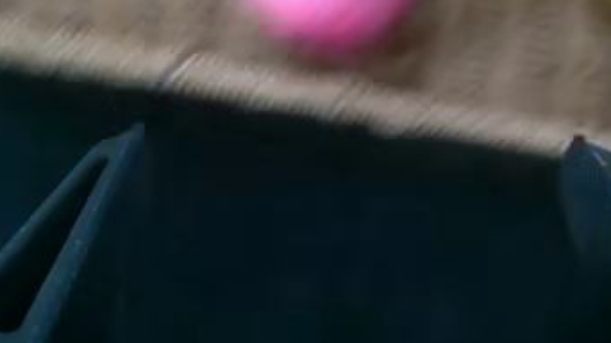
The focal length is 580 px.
Q: Which has the lower depth value, the point at (234,36) or the point at (322,27)?
A: The point at (322,27).
